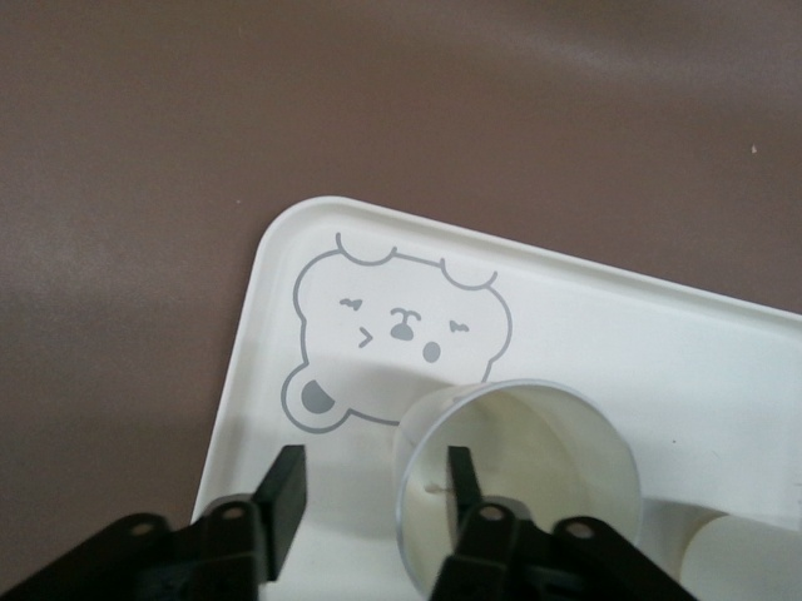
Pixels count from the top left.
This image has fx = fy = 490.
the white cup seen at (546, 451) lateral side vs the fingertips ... right
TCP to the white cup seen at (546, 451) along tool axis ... 2.0 inches
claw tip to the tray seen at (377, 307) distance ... 3.4 inches
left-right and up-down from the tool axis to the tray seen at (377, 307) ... left: 0.1 inches, then up: 2.2 inches
